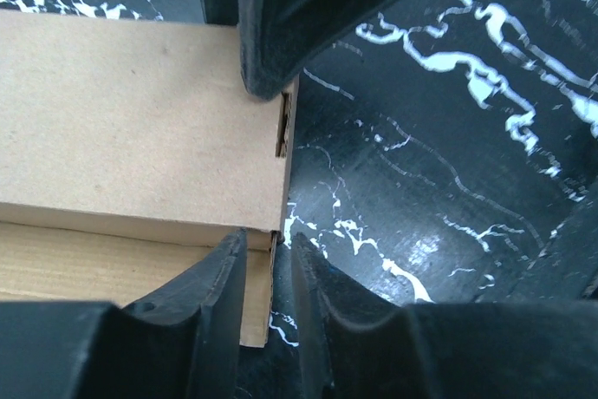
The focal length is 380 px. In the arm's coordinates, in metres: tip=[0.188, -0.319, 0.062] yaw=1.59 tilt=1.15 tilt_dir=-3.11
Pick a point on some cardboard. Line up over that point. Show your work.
Cardboard: pixel (92, 129)
Going straight down, the gripper lands at: (267, 240)
Gap right in the image ≈ -0.073 m
Gap up in the image ≈ 0.044 m
Image right, in the arm's axes = (cos(yaw), sin(yaw)) = (cos(1.59), sin(1.59)) = (-0.019, 1.000)
Image up, in the arm's axes = (-sin(yaw), cos(yaw)) = (-1.000, -0.019)
Move = gap right · image right + gap up · image up = -0.073 · (-0.019, 1.000) + 0.044 · (-1.000, -0.019) = (-0.043, -0.074) m
Goal = tip + move = (0.188, -0.319) + (-0.043, -0.074) = (0.145, -0.393) m
Distance to move = √((-0.043)² + (-0.074)²) = 0.086 m
Lined up to begin with (within 0.02 m)? 0.086 ≥ 0.02, so no
